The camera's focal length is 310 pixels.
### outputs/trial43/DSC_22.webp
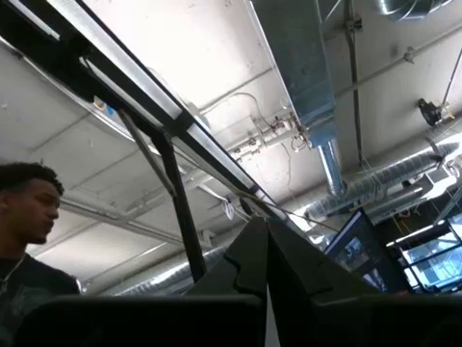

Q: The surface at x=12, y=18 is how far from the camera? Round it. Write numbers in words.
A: Seventy centimetres.
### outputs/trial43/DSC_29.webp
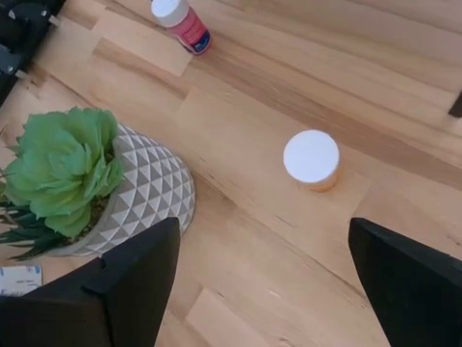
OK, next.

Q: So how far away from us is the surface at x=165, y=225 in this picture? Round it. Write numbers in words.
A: Ten centimetres.
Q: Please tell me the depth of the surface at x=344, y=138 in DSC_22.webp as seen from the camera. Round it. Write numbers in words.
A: Four hundred eleven centimetres.
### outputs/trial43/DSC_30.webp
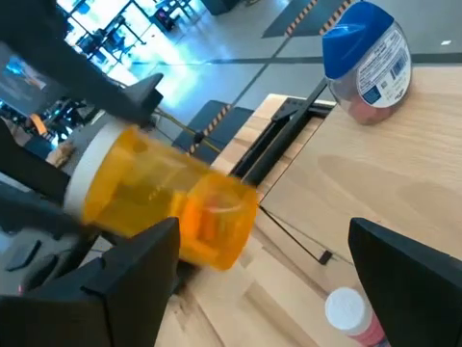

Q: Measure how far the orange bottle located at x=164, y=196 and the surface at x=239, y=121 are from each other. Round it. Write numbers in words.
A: Two hundred forty-three centimetres.
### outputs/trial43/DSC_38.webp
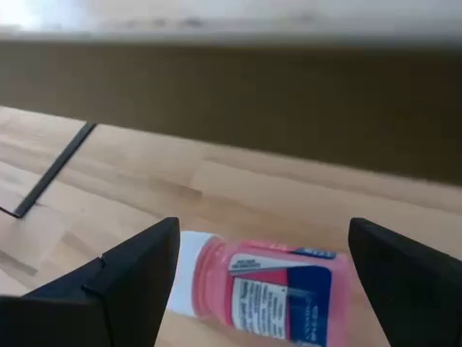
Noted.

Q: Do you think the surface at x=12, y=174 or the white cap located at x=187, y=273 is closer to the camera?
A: The white cap located at x=187, y=273.
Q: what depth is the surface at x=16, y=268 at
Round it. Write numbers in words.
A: Twenty-one centimetres.
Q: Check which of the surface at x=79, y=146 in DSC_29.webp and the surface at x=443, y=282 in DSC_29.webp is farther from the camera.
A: The surface at x=79, y=146 in DSC_29.webp.
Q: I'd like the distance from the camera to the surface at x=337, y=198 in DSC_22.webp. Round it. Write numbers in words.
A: Four hundred eighty-six centimetres.
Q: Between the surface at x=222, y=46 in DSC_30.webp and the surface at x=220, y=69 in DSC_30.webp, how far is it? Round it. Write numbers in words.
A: Fifty-seven centimetres.
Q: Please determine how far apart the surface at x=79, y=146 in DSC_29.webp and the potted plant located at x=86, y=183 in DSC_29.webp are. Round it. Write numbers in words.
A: Three centimetres.
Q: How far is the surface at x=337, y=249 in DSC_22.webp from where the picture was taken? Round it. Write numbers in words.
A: One hundred forty-six centimetres.
